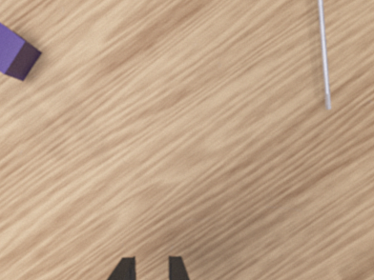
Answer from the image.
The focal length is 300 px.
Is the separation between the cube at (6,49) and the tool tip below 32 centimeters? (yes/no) Yes.
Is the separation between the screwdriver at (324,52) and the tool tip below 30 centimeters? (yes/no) Yes.
